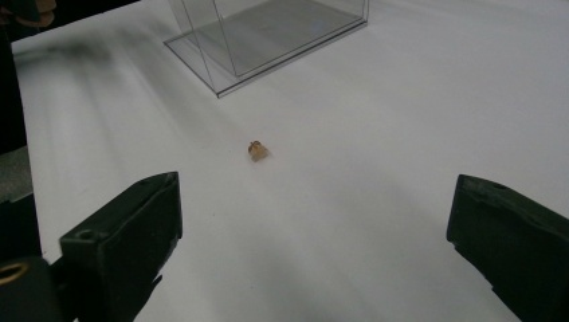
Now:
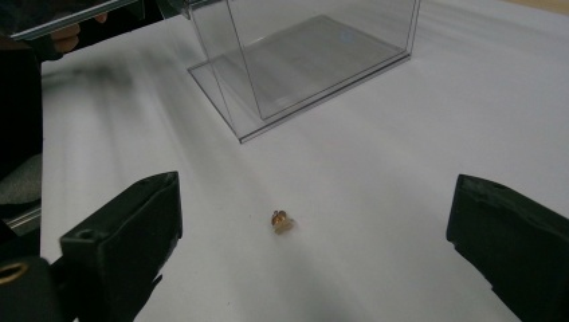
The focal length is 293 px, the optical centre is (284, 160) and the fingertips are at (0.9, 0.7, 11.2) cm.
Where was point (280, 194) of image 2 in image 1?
[256, 133]
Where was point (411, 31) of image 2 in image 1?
[365, 3]
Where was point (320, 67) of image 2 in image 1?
[286, 34]
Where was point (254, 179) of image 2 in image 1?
[232, 123]
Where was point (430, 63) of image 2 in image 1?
[385, 28]
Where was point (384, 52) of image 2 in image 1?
[343, 20]
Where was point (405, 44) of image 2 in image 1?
[362, 13]
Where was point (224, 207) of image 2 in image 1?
[206, 147]
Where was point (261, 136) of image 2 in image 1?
[236, 91]
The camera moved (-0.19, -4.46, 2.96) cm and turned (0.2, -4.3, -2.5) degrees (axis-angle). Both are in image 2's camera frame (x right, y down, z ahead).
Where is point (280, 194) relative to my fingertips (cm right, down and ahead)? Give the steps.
Same point in image 1: (256, 133)
Lens distortion: small
With the camera's turn undone = (256, 133) rotated by (-0.2, 4.3, 2.5) degrees = (279, 133)
Disparity in y = 133 - 194 = -61 px
Pixels from centre = 133 - 160 = -27 px
Depth = (focal length * move down - pixels from centre * move ahead) / disparity = (293 * (-4.46) - (-27) * 2.96) / (-61) = (-1306.78 - (-79.92)) / (-61) = -1226.86 / (-61) = 20.1 cm
Right of the camera = (x - centre x) * depth / focal length = (280 - 284) * 20.1 / 293 = -0.3 cm
Down from the camera = (y - centre y) * depth / focal length = (194 - 160) * 20.1 / 293 = 2.3 cm
From the fingertips = (right, down, depth) - fingertips = (-0.3, 2.3, 20.1) - (0.9, 0.7, 11.2) = (-1.2, 1.6, 8.9) cm
Is that point where the fingertips would close? no
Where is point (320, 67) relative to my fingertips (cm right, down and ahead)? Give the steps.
Same point in image 1: (286, 34)
Lens distortion: small
With the camera's turn undone = (286, 34) rotated by (-0.2, 4.3, 2.5) degrees = (314, 35)
Disparity in y = 35 - 67 = -32 px
Pixels from centre = 35 - 160 = -125 px
Depth = (focal length * move down - pixels from centre * move ahead) / disparity = (293 * (-4.46) - (-125) * 2.96) / (-32) = (-1306.78 - (-370)) / (-32) = -936.78 / (-32) = 29.3 cm
Right of the camera = (x - centre x) * depth / focal length = (320 - 284) * 29.3 / 293 = 3.6 cm
Down from the camera = (y - centre y) * depth / focal length = (67 - 160) * 29.3 / 293 = -9.3 cm
From the fingertips = (right, down, depth) - fingertips = (3.6, -9.3, 29.3) - (0.9, 0.7, 11.2) = (2.7, -10.0, 18.1) cm
Is that point where the fingertips would close? no
